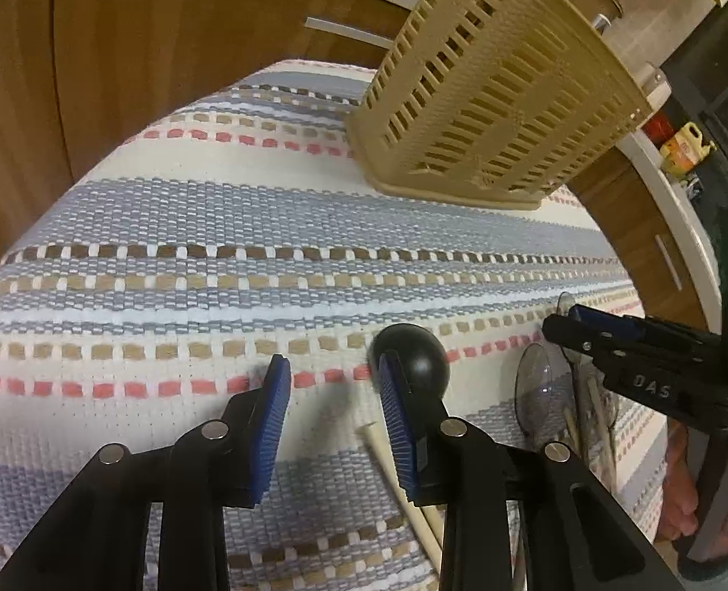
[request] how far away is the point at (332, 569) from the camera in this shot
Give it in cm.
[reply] Estimated at 10.7cm.
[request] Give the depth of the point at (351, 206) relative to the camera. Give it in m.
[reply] 0.182m or so.
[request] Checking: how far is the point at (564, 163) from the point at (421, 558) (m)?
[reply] The distance is about 0.260m.
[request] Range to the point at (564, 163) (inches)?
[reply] Maybe 8.3in.
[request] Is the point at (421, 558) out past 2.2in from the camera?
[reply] yes
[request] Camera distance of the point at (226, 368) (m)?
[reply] I'd say 0.123m.
